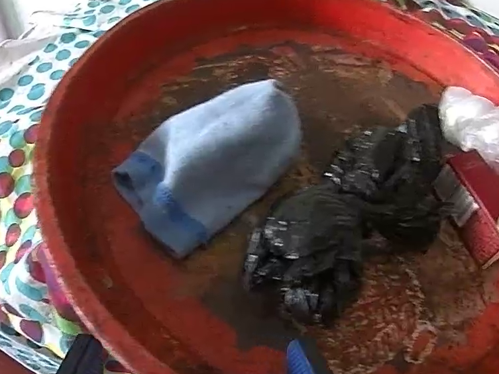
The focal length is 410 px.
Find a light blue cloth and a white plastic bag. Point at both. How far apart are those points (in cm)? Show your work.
Light blue cloth: at (217, 157), depth: about 19.1 cm
White plastic bag: at (485, 127), depth: about 19.9 cm
Gap in the image plane: about 17.2 cm
Depth gap = 19.9 - 19.1 = 0.8 cm
Distance = sqrt(gap in the image plane^2 + depth gap^2) = sqrt(17.2^2 + 0.8^2) = 17.2 cm
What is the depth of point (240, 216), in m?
0.208
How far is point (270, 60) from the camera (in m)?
0.276
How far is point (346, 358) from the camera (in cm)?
16.9
